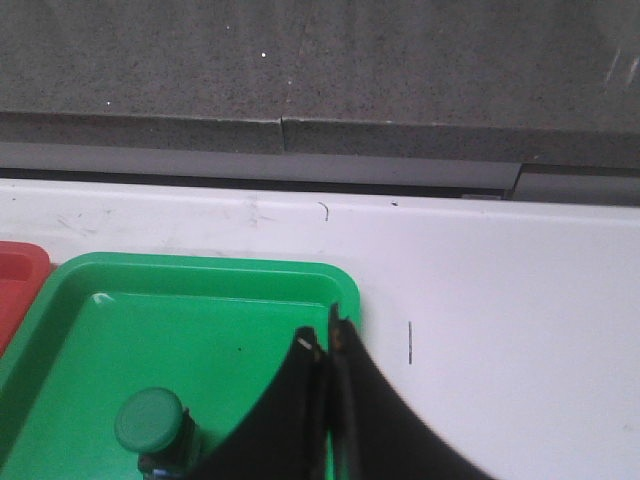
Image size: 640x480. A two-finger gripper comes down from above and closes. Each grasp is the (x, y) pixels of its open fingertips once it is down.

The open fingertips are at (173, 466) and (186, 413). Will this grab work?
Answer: No

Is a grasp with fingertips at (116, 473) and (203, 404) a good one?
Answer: Yes

